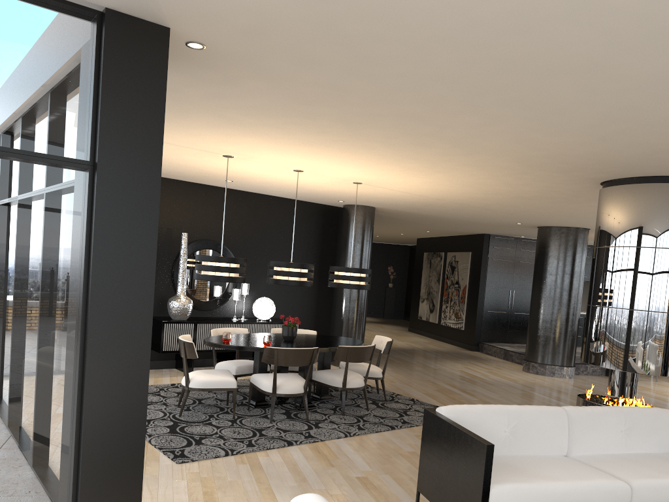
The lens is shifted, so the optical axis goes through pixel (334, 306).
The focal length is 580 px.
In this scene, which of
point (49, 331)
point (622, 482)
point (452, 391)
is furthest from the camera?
point (452, 391)

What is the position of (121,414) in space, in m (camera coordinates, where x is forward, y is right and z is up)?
(2.83, -1.05, -0.53)

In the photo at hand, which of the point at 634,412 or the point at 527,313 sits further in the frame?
the point at 527,313

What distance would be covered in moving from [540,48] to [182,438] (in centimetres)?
417

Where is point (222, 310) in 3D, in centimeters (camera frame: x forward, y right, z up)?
(889, -173, -6)

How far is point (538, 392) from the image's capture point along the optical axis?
891 centimetres

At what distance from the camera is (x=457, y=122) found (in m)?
4.06

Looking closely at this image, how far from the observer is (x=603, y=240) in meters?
5.73

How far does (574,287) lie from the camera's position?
34.2ft

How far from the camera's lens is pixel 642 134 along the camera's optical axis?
3993 millimetres

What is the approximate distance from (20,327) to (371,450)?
3473 millimetres

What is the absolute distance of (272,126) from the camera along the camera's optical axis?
15.1ft

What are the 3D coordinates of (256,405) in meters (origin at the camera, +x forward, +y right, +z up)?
(6.49, -0.88, -1.12)

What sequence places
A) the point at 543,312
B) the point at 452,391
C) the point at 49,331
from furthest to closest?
the point at 543,312 → the point at 452,391 → the point at 49,331

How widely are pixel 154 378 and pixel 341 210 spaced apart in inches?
173

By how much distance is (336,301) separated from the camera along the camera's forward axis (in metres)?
9.84

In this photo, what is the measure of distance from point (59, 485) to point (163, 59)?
6.97 feet

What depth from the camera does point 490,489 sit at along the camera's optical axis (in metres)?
3.22

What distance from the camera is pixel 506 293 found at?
1351cm

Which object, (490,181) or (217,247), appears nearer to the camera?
(490,181)

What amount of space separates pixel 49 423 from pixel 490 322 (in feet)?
38.7

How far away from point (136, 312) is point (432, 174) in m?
4.20
